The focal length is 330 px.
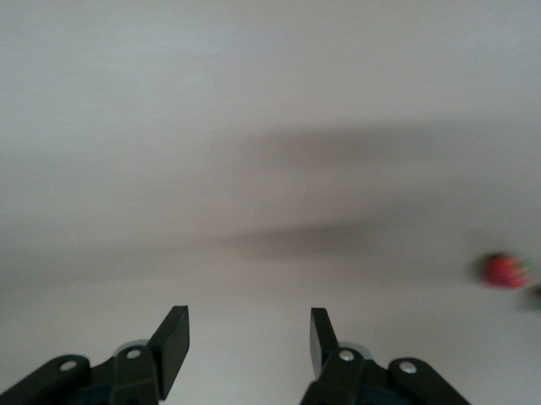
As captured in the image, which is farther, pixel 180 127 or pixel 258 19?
pixel 180 127

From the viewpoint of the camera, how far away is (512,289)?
1.062 ft

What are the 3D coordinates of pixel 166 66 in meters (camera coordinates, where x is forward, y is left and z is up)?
(0.251, 0.081, 0.106)

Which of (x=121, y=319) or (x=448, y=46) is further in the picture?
(x=121, y=319)

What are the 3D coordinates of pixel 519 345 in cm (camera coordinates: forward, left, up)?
(34.5, -26.3, -15.1)

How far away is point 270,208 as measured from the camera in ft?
0.952

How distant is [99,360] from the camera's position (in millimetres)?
340

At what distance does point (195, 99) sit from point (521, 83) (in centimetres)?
26.1

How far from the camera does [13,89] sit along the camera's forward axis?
0.833 feet

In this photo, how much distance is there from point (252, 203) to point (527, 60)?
9.73 inches

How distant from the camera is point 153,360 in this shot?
4.33 inches

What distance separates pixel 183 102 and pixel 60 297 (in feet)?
0.742

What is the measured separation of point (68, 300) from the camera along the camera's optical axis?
316 mm

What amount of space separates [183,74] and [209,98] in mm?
26

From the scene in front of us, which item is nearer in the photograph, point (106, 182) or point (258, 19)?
point (258, 19)

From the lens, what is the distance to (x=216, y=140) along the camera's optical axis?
0.885 ft

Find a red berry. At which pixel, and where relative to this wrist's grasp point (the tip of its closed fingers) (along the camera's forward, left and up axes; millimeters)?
(505, 270), offset (140, -229, -3)

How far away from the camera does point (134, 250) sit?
0.985 ft
